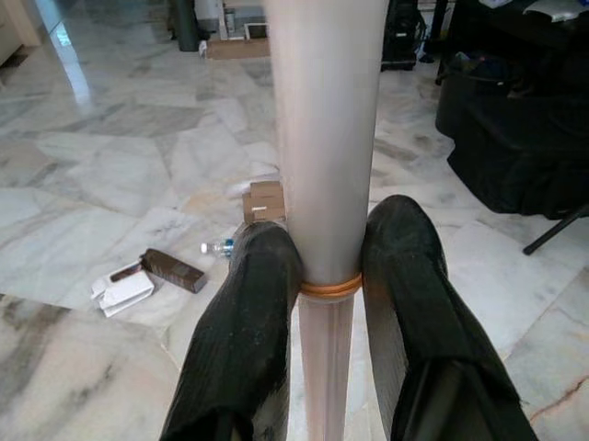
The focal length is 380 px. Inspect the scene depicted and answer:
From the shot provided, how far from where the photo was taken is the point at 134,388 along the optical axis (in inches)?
31.68

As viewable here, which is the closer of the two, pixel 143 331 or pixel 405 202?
pixel 405 202

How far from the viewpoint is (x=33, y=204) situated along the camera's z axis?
123.4cm

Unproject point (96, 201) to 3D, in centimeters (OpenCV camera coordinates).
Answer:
(-67.1, -5.5, 124.9)

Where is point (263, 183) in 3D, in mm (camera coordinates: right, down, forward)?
(-110, -117, 1251)

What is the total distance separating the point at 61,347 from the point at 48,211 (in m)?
0.539

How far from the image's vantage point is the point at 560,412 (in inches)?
30.60

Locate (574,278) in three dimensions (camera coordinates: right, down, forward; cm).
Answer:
(77.0, 16.9, 102.8)

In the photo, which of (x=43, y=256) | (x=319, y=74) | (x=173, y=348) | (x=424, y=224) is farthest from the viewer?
(x=43, y=256)

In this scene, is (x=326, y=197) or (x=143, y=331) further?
(x=143, y=331)

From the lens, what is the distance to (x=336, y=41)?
66 mm

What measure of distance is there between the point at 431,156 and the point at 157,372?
47.57 inches

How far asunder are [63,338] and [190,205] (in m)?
0.526

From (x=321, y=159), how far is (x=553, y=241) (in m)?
1.317

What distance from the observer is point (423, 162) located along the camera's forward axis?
1437 millimetres

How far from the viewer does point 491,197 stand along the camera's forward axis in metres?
1.213

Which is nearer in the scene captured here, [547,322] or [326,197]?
[326,197]

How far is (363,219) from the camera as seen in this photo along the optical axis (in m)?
0.095

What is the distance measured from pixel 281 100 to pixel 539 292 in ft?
3.752

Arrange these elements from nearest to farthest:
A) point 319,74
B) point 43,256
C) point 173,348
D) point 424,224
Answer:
point 319,74
point 424,224
point 173,348
point 43,256

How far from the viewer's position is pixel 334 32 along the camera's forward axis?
6.5 cm

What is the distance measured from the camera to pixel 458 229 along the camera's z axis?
3.828 ft

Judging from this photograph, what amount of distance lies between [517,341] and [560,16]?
3.588ft
